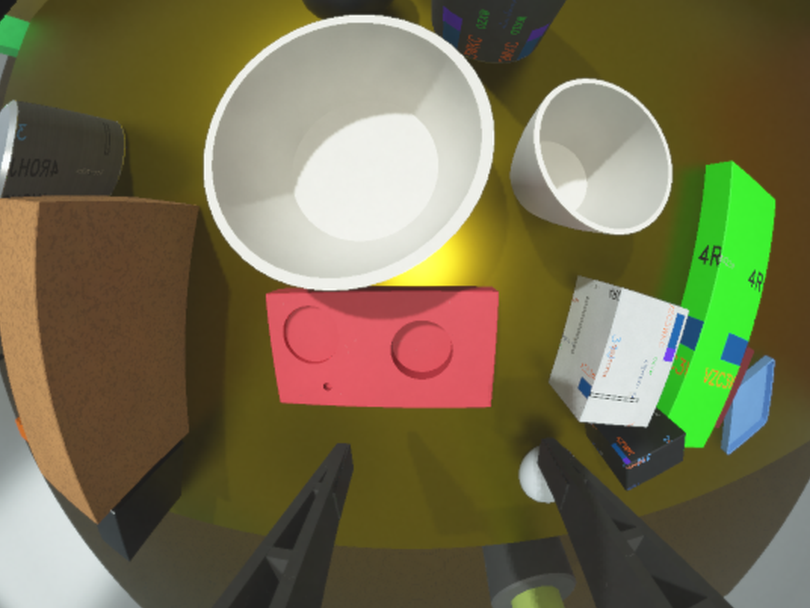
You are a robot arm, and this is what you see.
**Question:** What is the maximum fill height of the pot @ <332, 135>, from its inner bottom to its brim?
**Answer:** 2 inches.

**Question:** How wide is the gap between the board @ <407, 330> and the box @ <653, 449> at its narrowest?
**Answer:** 3 inches.

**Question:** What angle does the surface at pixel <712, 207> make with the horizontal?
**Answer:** 90°.

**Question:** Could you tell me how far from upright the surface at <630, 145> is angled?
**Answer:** 5°.

